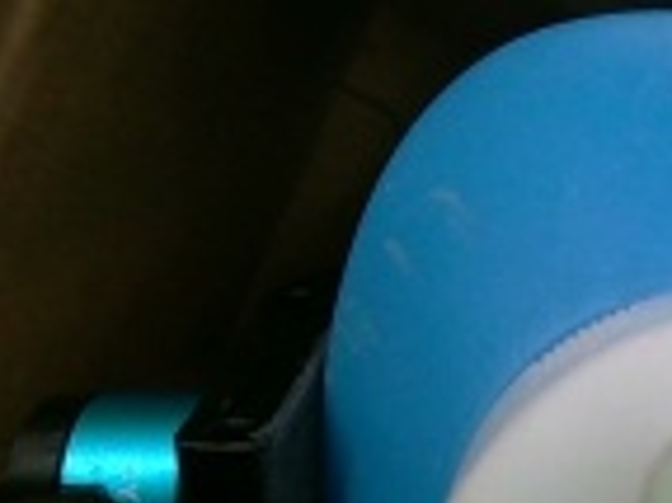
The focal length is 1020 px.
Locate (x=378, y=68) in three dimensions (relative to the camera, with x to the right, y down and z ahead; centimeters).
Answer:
(1.1, -4.2, 24.2)

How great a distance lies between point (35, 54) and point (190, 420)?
53 millimetres

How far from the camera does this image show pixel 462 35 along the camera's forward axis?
22.9cm

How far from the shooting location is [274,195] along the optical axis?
23.3cm

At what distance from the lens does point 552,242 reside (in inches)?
3.07

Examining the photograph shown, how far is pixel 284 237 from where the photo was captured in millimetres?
247

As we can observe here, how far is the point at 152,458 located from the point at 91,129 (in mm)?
64

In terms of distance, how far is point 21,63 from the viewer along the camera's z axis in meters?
0.119

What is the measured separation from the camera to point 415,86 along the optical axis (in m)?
0.241

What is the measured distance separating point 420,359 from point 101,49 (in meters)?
0.070

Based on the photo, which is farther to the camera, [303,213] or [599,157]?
[303,213]

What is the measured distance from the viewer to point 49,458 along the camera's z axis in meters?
0.088

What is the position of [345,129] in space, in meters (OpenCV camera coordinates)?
(0.003, -0.028, 0.245)

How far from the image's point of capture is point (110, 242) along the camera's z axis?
162 mm

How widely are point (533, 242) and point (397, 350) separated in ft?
0.048

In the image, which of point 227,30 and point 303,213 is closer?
point 227,30
